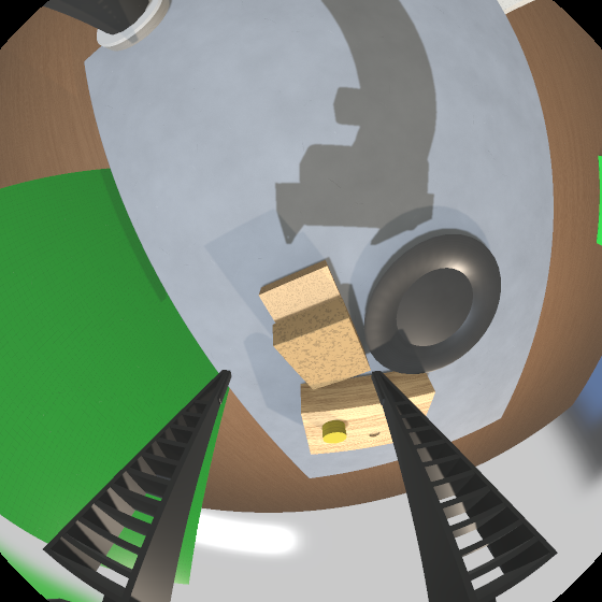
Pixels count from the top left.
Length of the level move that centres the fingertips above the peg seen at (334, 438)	20 cm
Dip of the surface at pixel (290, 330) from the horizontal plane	77 deg
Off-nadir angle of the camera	29 deg
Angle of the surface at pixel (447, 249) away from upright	80 deg
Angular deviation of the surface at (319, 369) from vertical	77 deg
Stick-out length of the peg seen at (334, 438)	2 cm
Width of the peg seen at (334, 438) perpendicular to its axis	3 cm
